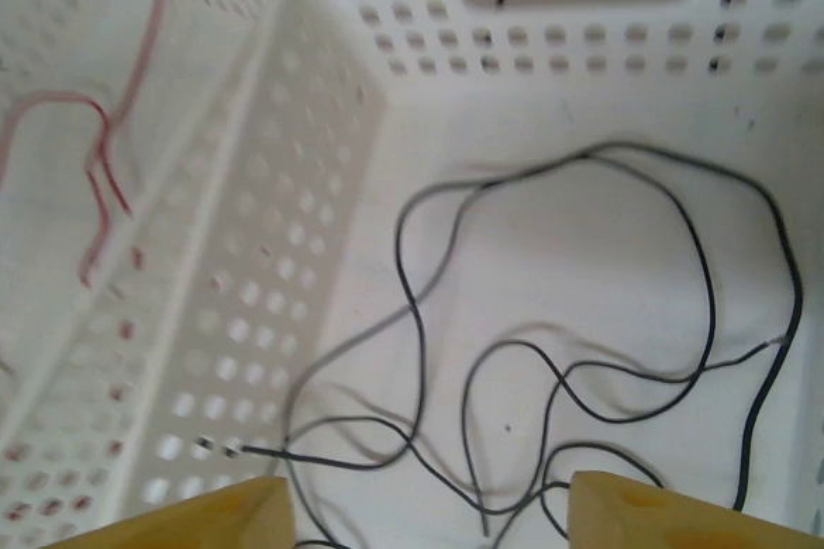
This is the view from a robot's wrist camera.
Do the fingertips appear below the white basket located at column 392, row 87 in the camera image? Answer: yes
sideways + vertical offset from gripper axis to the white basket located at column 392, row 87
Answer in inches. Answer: 0.6 left / 1.8 up
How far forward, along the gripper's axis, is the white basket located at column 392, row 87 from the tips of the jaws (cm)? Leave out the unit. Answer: 21.0
